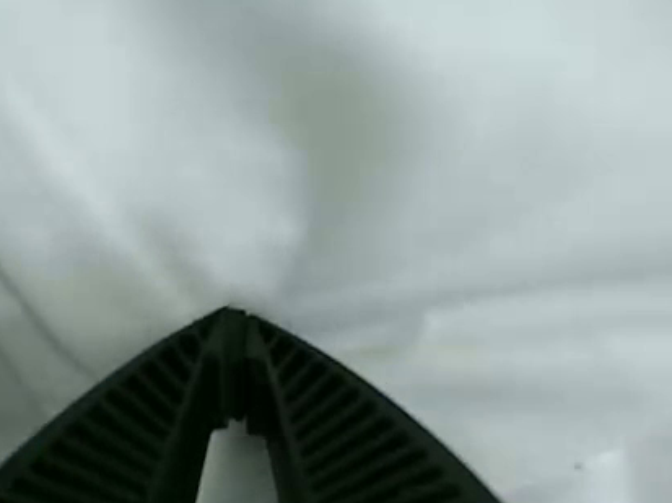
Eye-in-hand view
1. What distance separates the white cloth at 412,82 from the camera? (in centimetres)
10.8 cm.
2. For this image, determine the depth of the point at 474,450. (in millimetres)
129 mm.
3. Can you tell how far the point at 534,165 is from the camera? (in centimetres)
11.3 cm.
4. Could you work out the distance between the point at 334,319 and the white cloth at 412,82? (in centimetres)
4.0 cm.
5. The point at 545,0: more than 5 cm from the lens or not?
Yep.
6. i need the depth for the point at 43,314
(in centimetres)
11.7 cm.
